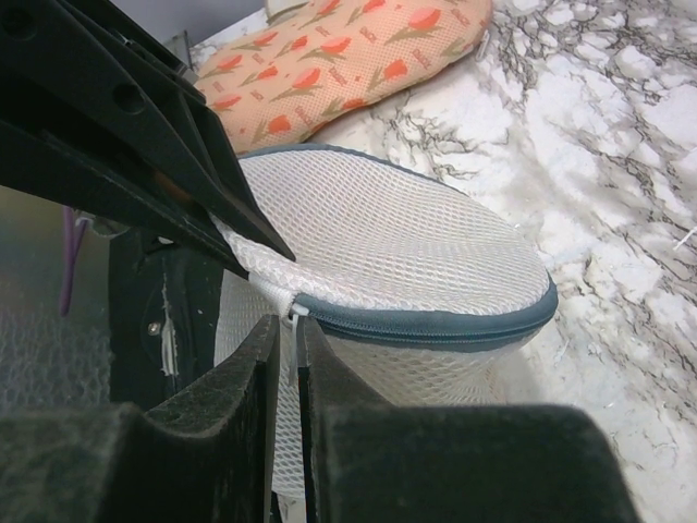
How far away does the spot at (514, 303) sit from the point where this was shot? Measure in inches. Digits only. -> 6.6
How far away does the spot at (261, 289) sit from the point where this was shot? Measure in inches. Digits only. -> 6.1
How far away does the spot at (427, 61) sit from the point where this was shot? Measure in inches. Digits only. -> 16.7
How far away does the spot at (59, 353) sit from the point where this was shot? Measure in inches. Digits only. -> 16.4
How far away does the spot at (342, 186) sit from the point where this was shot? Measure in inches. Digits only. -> 8.6
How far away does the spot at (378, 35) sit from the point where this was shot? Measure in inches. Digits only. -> 17.1
